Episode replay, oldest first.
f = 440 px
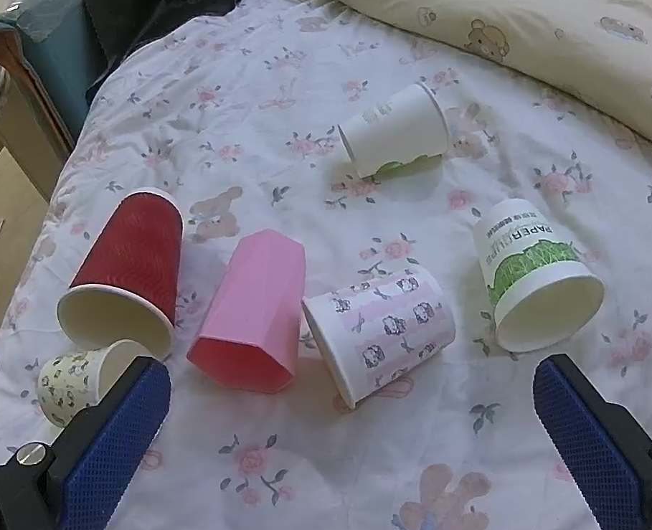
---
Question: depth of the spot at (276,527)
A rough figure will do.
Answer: Roughly 22 cm.

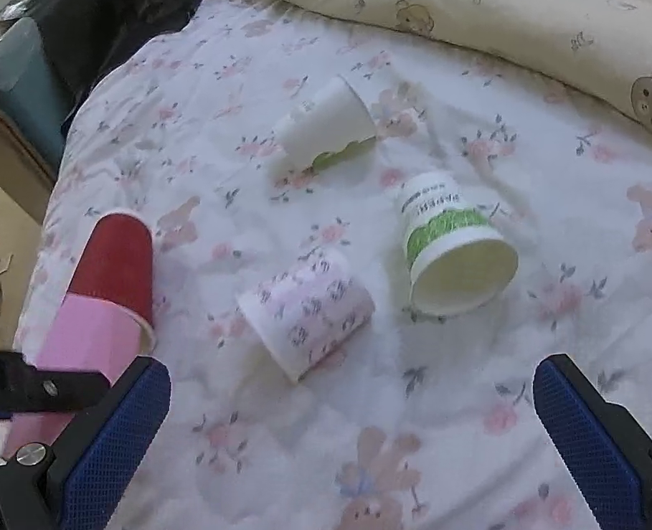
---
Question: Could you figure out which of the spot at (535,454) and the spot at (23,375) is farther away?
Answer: The spot at (535,454).

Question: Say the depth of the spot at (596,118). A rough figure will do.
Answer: Roughly 31 cm.

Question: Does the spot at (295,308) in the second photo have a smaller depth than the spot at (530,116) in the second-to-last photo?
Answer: Yep.

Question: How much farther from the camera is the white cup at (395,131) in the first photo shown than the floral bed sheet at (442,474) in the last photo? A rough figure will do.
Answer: 11 cm.

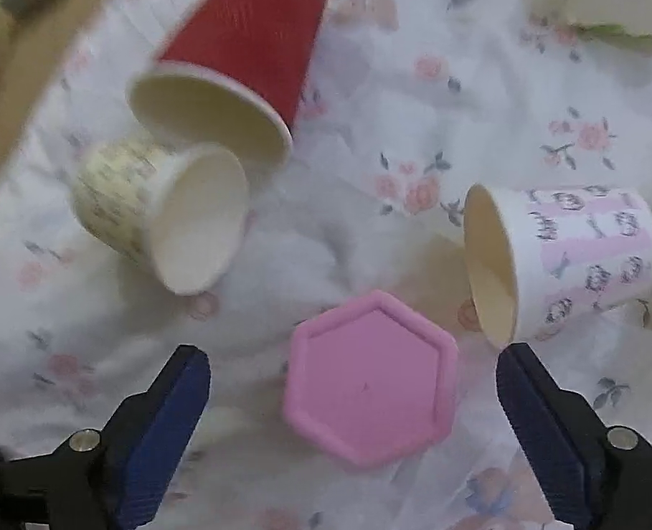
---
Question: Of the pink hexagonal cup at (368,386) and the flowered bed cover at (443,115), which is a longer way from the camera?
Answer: The flowered bed cover.

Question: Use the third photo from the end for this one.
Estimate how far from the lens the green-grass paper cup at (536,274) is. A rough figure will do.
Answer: Roughly 22 cm.

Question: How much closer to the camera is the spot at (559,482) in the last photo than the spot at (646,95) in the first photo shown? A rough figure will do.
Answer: 21 cm.

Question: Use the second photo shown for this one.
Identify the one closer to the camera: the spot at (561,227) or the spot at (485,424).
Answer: The spot at (485,424).

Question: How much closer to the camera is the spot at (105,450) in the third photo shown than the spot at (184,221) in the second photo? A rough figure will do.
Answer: 35 cm.

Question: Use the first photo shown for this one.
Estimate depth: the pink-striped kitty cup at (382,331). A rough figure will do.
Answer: Roughly 22 cm.

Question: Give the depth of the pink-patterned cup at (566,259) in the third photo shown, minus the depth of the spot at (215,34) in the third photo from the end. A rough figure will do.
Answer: -48 cm.

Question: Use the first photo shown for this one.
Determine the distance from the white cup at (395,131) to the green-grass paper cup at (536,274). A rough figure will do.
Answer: Roughly 17 cm.

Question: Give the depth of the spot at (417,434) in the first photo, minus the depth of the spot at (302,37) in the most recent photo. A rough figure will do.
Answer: 4 cm.

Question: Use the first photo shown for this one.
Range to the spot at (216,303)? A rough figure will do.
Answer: Roughly 26 cm.

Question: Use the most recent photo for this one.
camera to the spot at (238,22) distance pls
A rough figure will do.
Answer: Roughly 18 cm.

